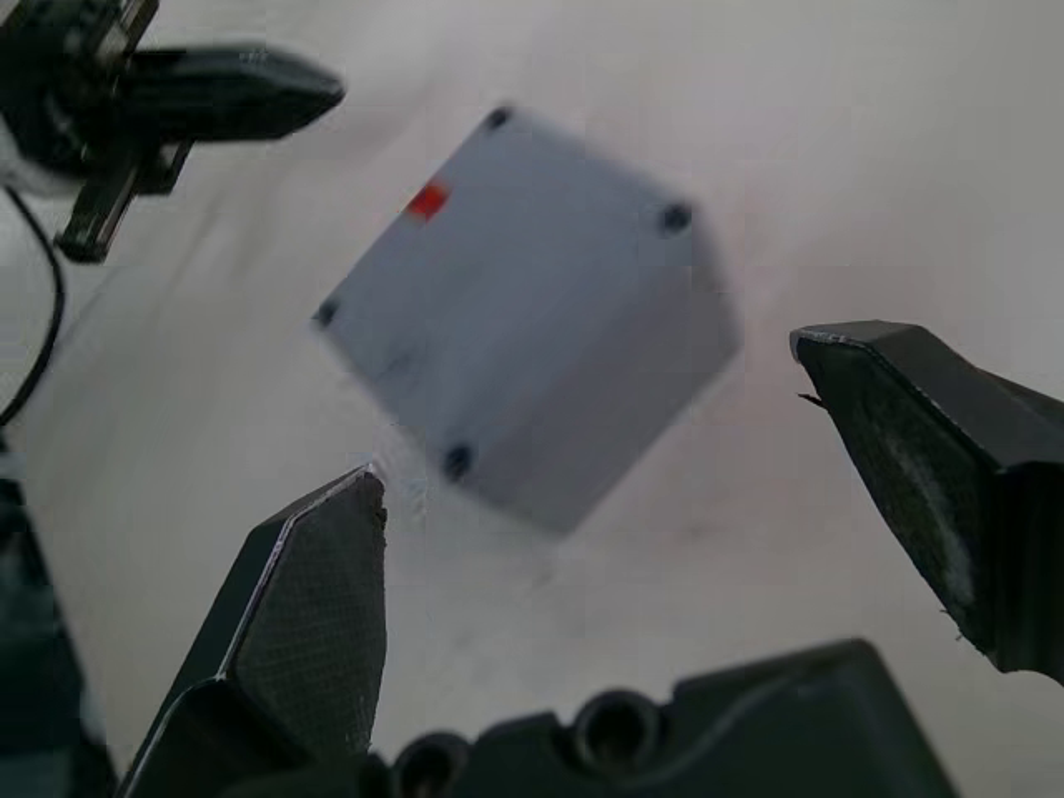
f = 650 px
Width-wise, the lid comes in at 9.3 cm.
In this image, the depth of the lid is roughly 14.4 cm.
